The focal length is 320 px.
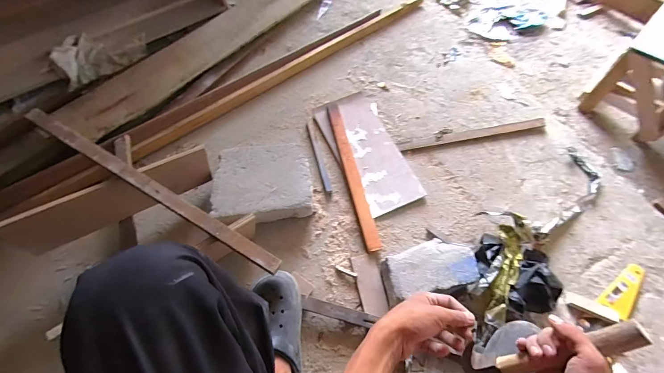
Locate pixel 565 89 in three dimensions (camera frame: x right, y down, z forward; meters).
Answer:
(0.855, -0.358, 1.171)

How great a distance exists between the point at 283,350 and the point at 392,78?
91.0cm

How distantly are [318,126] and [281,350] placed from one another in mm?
632

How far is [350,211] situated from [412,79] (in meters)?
0.56

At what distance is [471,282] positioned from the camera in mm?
712

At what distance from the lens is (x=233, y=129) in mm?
990

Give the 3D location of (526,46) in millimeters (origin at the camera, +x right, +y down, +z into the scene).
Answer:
(778, -562, 1278)

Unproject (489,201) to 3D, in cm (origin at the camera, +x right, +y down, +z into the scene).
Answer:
(43.7, 4.2, 88.6)

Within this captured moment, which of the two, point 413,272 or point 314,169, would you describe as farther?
point 314,169

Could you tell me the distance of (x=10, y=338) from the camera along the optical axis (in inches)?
26.64

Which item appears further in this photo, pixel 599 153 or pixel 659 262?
pixel 599 153

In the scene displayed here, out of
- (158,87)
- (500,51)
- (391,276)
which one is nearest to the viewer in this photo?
(391,276)

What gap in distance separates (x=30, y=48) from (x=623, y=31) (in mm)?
2252

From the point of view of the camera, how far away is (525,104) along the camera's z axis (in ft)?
3.49

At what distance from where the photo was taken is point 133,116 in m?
0.92

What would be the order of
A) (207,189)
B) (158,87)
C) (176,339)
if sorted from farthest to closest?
(158,87)
(207,189)
(176,339)

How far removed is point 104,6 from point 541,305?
67.89 inches

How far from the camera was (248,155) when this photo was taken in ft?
2.78

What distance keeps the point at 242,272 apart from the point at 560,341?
2.013ft

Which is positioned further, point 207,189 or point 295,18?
point 295,18

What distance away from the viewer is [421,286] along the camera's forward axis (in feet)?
2.29

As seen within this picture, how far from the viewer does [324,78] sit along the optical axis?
3.646 feet

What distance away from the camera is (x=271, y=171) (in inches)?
32.21
